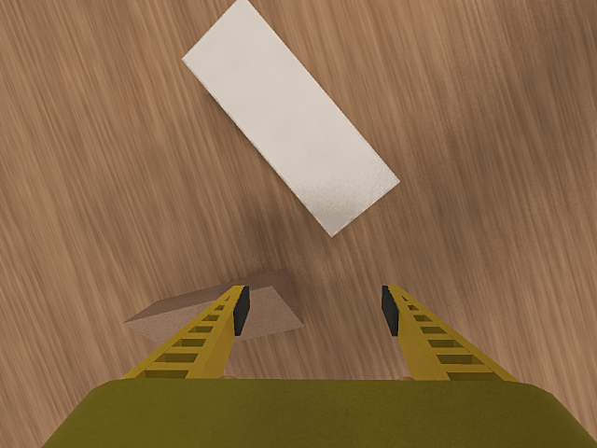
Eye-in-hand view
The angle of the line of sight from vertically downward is 13 degrees.
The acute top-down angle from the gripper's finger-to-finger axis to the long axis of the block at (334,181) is 50 degrees.
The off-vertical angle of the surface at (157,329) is 46 degrees.
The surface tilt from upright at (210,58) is 90 degrees.
